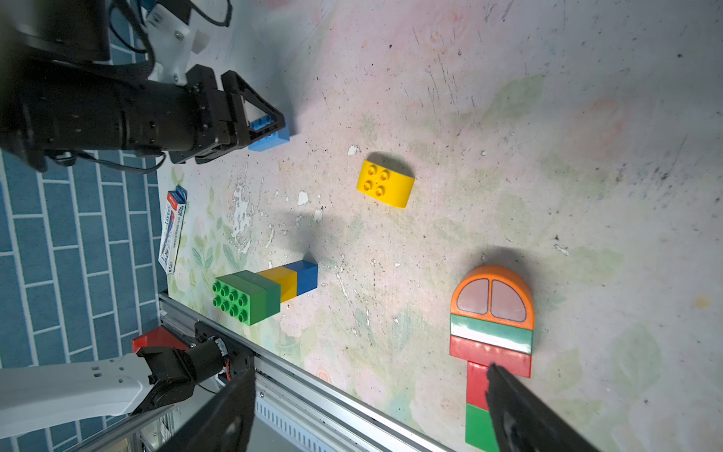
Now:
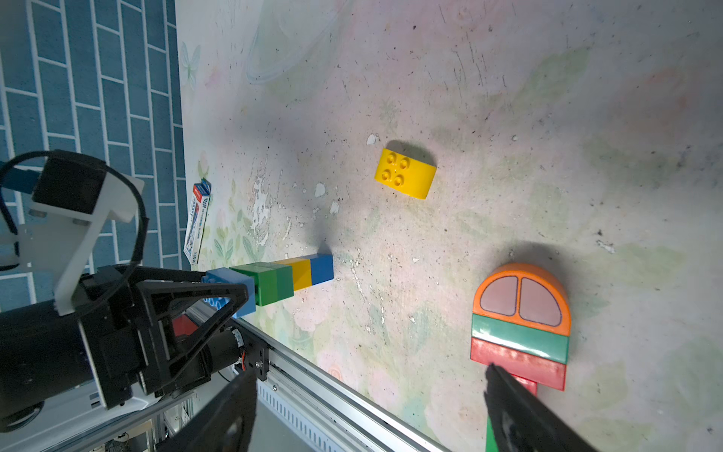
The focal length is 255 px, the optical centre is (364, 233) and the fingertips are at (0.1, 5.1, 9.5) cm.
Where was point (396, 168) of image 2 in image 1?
[377, 180]
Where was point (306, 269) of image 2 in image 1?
[293, 281]
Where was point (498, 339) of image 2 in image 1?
[474, 336]
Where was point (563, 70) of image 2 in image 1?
[522, 94]
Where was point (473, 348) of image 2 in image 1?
[452, 345]
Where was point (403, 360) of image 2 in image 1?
[388, 359]
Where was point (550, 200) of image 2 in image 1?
[515, 209]
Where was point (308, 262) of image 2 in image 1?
[295, 274]
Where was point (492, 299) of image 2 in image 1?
[467, 300]
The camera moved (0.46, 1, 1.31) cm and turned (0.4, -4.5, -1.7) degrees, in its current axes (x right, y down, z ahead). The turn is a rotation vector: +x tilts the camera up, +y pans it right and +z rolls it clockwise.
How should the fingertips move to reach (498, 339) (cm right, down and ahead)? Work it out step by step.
Same point in image 1: (474, 336)
Lens distortion: small
Without the rotation = (474, 336) rotated by (-0.4, 4.5, 1.7) degrees = (496, 346)
Parallax in y = 346 − 339 = 7 px, too small to triangulate
Depth by eye ≈ 19.5 cm
Right of the camera ≈ 10.3 cm
Down from the camera ≈ 7.6 cm
Offset = (right, down, depth) − fingertips = (10.3, 7.6, 19.5) − (0.1, 5.1, 9.5) = (10.2, 2.5, 10.0) cm
Between the fingers? no
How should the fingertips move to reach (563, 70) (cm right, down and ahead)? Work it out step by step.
Same point in image 1: (522, 94)
Lens distortion: small
Without the rotation = (522, 94) rotated by (-0.4, 4.5, 1.7) degrees = (555, 94)
Parallax in y = 94 − 70 = 24 px
Pixels from centre = 94 − 233 = -139 px
Depth = (focal length × move down − pixels from centre × move ahead) / parallax = (255 × 1 − (-139) × 1.31) / 24 = (255 − (-182.09)) / 24 = 437.09 / 24 = 18.2 cm
Right of the camera ≈ 14.2 cm
Down from the camera ≈ -10.9 cm
Offset = (right, down, depth) − fingertips = (14.2, -10.9, 18.2) − (0.1, 5.1, 9.5) = (14.1, -16.0, 8.7) cm
Between the fingers? no
